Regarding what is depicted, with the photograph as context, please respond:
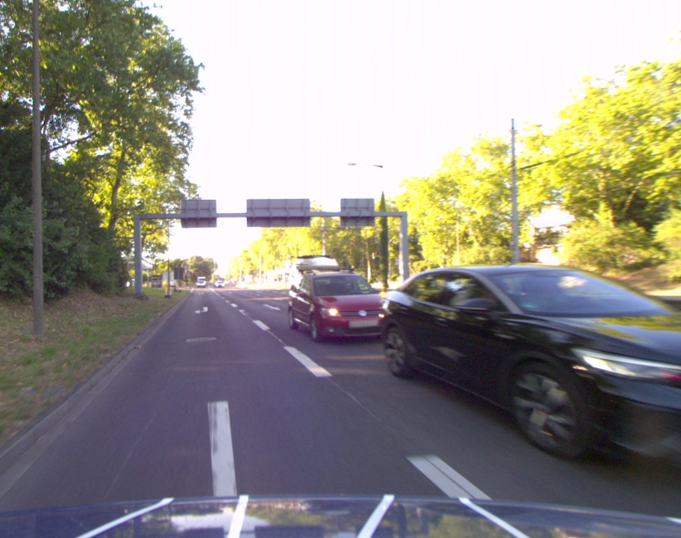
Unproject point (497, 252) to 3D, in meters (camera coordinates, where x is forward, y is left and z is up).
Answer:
(65.49, -20.45, 2.16)

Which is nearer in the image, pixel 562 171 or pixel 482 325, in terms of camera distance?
pixel 482 325

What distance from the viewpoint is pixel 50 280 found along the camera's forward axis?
511 inches

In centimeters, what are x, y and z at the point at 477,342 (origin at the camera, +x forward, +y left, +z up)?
(447, -124, -71)

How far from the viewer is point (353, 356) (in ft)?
31.2

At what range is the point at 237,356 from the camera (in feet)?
28.8

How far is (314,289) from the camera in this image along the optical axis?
426 inches

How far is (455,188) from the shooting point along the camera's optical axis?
2572 inches

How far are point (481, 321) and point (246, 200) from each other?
25583 mm

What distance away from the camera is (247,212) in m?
29.1

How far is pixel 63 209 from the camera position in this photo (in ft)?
41.9

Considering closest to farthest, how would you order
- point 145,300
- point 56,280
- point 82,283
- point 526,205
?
point 56,280, point 82,283, point 145,300, point 526,205

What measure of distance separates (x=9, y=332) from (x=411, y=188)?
208 ft

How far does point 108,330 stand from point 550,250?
209 ft

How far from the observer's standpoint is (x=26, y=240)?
10.1 metres

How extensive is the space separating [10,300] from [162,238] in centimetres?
3732

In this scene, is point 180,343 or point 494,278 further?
point 494,278

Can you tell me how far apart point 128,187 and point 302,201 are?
1667 centimetres

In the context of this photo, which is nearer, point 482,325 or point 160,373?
point 482,325

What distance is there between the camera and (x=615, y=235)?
162 feet

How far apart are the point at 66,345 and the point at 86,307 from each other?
8277 millimetres

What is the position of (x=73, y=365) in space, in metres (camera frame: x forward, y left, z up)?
(6.67, 4.69, -1.70)

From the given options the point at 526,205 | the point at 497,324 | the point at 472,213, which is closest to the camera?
the point at 497,324
